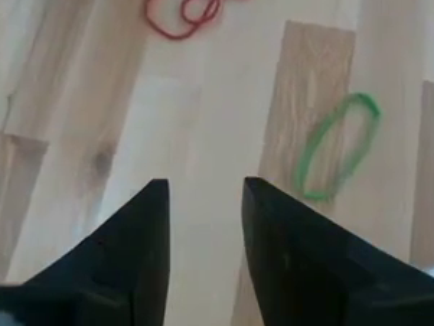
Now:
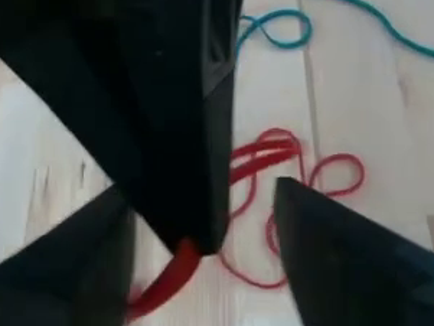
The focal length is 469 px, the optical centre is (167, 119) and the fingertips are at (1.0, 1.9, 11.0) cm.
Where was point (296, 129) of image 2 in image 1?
out of view
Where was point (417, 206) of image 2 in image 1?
[282, 13]
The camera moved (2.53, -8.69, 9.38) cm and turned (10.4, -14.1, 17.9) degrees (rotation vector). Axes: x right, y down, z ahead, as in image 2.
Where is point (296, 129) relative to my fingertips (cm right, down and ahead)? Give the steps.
Match in image 1: out of view, so can't triangulate
Depth by eye ≈ 24.2 cm
Right of the camera = (x - centre x) * depth / focal length = (296 - 167) * 24.2 / 469 = 6.7 cm
Down from the camera = (y - centre y) * depth / focal length = (129 - 119) * 24.2 / 469 = 0.5 cm
Offset = (right, down, depth) - fingertips = (6.7, 0.5, 24.2) - (1.0, 1.9, 11.0) = (5.7, -1.4, 13.2) cm
Between the fingers? no
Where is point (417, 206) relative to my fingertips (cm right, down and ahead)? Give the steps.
Match in image 1: (282, 13)
Lens distortion: small
Without the rotation = (282, 13) rotated by (-10.4, 14.1, -17.9) degrees = (379, 43)
Parallax in y = 43 - 206 = -163 px
Pixels from centre = 43 - 119 = -76 px
Depth = (focal length * move down - pixels from centre * move ahead) / parallax = (469 * (-8.69) - (-76) * 9.38) / (-163) = (-4075.61 - (-712.88)) / (-163) = -3362.73 / (-163) = 20.6 cm
Right of the camera = (x - centre x) * depth / focal length = (417 - 167) * 20.6 / 469 = 11.0 cm
Down from the camera = (y - centre y) * depth / focal length = (206 - 119) * 20.6 / 469 = 3.8 cm
Offset = (right, down, depth) - fingertips = (11.0, 3.8, 20.6) - (1.0, 1.9, 11.0) = (10.0, 1.9, 9.6) cm
Between the fingers? no
